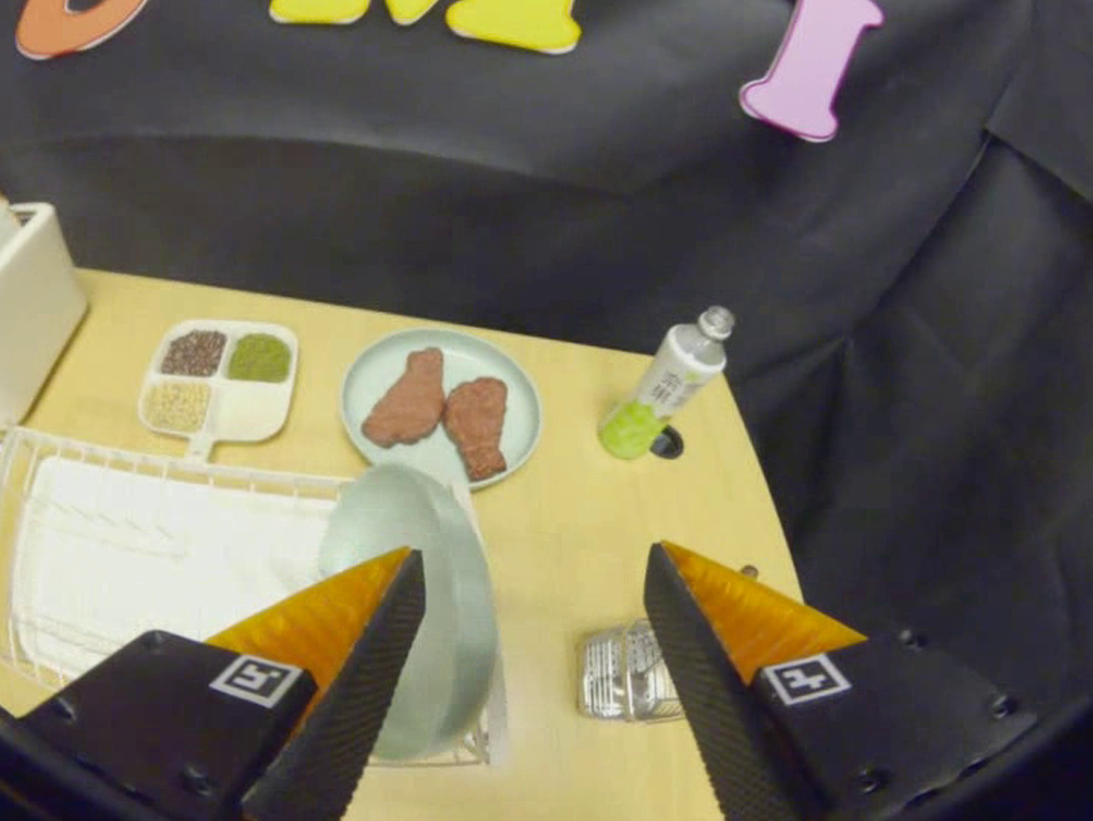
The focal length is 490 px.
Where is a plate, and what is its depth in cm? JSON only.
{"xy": [474, 360], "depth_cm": 55.9}
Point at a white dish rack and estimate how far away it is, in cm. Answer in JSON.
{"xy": [136, 515], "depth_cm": 29.3}
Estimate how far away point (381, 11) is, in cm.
35.7
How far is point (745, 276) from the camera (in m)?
0.711
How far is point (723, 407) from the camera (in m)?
0.656
